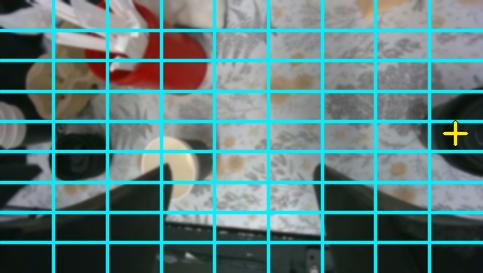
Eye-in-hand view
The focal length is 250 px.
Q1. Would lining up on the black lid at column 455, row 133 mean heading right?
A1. Yes.

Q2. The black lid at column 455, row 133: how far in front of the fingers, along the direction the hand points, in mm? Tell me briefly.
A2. Something like 71 mm.

